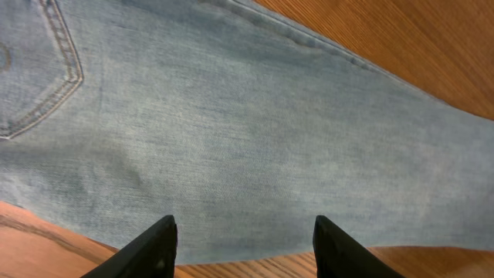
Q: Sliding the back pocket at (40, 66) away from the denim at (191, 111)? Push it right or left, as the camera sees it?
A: left
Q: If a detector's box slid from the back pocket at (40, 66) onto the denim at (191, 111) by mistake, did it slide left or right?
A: right
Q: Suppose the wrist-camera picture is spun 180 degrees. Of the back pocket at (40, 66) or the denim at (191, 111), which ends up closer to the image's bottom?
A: the back pocket
